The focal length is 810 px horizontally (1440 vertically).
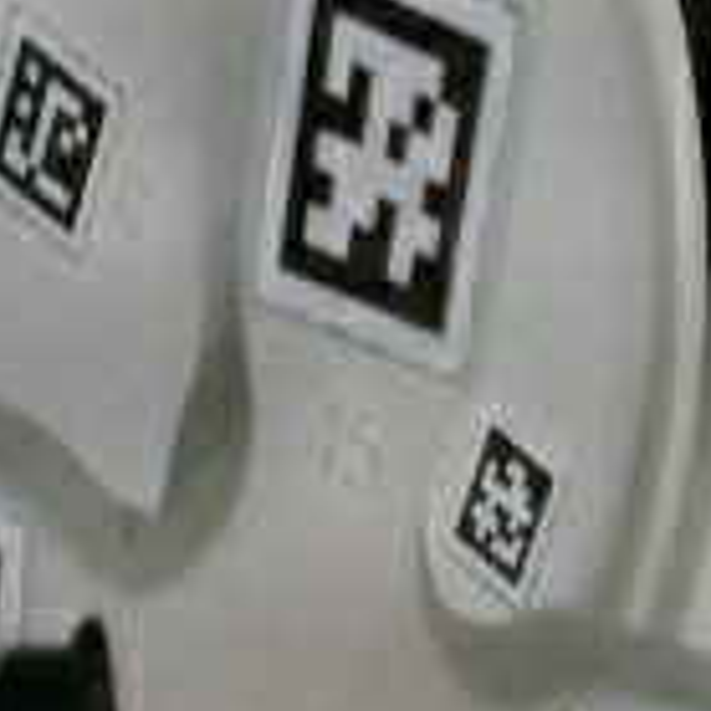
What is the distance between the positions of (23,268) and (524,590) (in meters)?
0.136

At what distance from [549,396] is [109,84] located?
0.118 meters

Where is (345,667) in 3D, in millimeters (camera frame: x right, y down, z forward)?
(-1, 21, 99)

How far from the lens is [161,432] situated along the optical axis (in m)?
0.206

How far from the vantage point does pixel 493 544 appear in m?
0.218

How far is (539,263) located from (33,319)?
0.125 meters

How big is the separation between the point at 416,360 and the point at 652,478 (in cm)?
13.5

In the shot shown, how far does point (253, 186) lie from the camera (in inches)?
3.49

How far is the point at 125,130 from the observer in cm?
19.2

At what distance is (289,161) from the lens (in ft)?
0.289

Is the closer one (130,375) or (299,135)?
(299,135)

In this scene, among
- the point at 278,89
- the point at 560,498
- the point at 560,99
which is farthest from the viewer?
the point at 560,498

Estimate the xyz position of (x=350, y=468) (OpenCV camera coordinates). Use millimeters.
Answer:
(-1, 7, 95)

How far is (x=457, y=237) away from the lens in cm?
9.1

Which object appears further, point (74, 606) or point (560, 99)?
point (560, 99)

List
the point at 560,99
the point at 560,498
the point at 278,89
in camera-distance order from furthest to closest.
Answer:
the point at 560,498 > the point at 560,99 > the point at 278,89

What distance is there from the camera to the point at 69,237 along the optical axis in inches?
7.69

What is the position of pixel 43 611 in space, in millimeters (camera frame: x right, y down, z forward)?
(-35, 16, 95)

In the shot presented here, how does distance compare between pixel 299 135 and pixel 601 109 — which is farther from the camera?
pixel 601 109

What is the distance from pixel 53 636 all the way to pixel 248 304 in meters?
0.031

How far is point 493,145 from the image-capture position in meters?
0.089

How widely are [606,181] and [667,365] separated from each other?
31 millimetres

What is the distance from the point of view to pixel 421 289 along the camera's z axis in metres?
0.092
